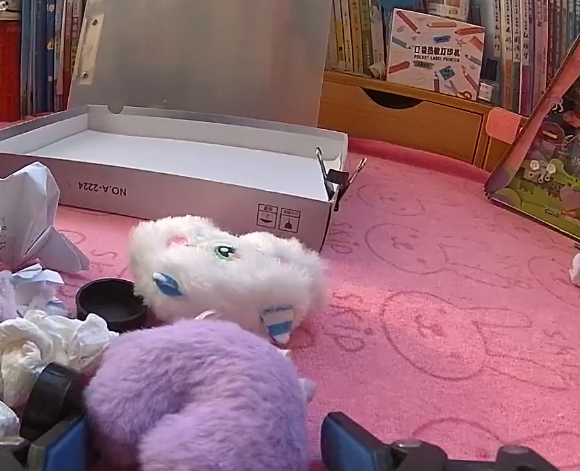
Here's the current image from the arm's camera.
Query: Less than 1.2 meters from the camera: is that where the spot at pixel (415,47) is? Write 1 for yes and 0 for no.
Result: 1
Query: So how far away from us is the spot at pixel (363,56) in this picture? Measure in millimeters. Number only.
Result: 622
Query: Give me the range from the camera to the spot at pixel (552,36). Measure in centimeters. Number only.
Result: 54.6
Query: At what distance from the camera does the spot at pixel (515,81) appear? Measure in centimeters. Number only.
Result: 55.9
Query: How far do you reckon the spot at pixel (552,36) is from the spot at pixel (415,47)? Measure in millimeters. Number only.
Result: 202
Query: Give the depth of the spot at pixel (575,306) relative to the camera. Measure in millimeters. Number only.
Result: 302
